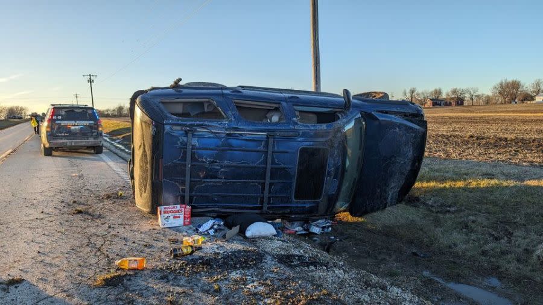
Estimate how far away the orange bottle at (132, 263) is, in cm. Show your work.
Endpoints: (115, 263), (145, 263)
Real span ~ 28.2 cm
Span in the image = 145 - 115 = 30 px
Focal length ~ 380 px
Distance = focal length * real span / span in the image = 380 * 28.2 / 30 = 357.2 cm
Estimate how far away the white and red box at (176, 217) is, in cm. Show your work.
Endpoints: (157, 217), (191, 214)
Real span ~ 39.9 cm
Span in the image = sqrt((191 - 157)**2 + (217 - 214)**2) = 34 px
Distance = focal length * real span / span in the image = 380 * 39.9 / 34 = 445.9 cm
